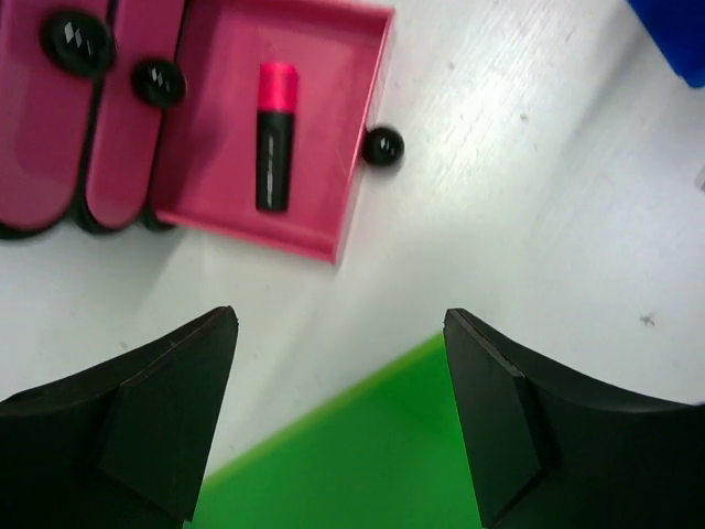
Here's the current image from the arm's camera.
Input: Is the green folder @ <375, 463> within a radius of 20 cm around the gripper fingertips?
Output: Nope.
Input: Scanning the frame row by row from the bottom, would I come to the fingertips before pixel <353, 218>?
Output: Yep.
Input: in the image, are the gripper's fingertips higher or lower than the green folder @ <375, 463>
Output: Higher.
